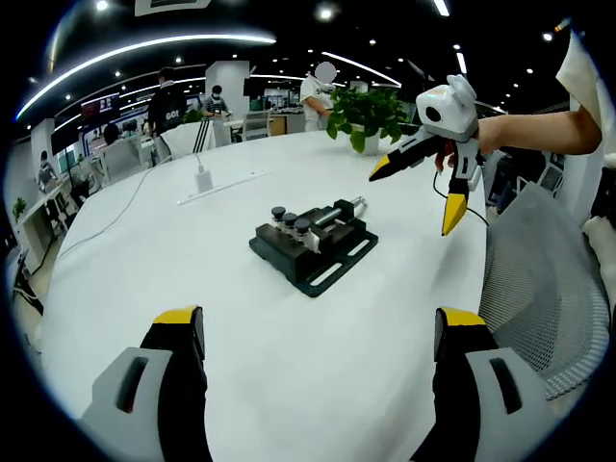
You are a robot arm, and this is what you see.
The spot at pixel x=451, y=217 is ten centimetres above the table.
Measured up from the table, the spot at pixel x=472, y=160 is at sixteen centimetres.
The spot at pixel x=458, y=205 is eleven centimetres above the table.
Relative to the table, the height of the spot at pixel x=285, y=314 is zero centimetres.
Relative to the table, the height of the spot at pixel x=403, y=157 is thirteen centimetres.
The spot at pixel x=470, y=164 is fifteen centimetres above the table.
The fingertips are seven centimetres off the table.
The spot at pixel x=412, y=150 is fourteen centimetres above the table.
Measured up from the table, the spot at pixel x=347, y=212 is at three centimetres.
